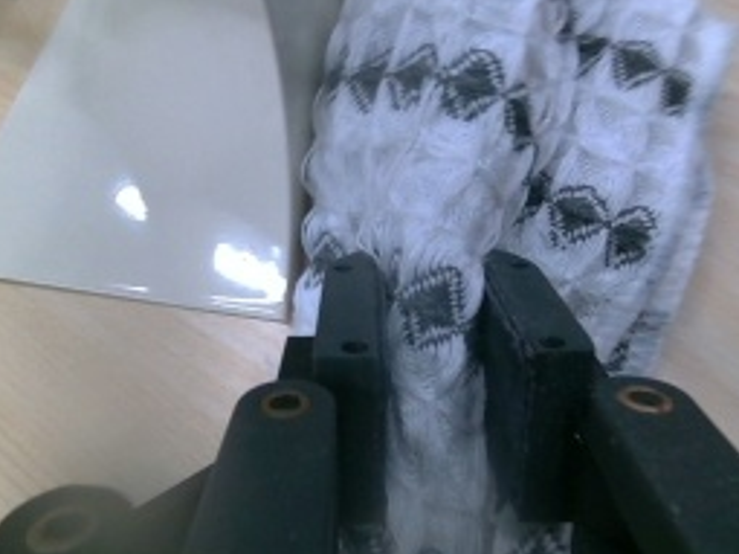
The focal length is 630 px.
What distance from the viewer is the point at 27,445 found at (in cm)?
12.2

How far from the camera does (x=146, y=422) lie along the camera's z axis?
122mm

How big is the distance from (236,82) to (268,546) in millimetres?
128

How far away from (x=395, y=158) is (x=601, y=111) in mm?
42

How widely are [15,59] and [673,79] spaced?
0.528 feet

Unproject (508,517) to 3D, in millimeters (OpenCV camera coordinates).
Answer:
(18, 31, 82)

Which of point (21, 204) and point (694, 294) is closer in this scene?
point (694, 294)

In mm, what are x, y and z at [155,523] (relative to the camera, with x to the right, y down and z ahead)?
(-21, 24, 62)

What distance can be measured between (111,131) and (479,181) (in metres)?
0.103

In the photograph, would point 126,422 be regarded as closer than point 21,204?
Yes

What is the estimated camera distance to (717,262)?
0.123 meters

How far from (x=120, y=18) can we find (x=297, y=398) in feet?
0.470

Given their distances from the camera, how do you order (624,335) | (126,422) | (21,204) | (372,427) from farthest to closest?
(21,204) > (126,422) > (624,335) > (372,427)

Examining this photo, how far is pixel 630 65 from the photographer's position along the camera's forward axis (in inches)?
4.44

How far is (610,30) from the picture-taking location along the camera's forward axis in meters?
0.118

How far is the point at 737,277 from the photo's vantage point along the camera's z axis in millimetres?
124

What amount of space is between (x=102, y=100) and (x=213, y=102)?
29mm

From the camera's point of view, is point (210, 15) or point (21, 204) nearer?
point (21, 204)

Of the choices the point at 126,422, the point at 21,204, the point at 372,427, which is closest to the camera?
the point at 372,427

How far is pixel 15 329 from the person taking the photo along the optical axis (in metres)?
0.133

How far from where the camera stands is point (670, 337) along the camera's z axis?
105mm

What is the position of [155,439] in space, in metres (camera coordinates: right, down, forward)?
(-0.041, 0.031, 0.120)

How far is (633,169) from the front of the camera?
0.339 feet
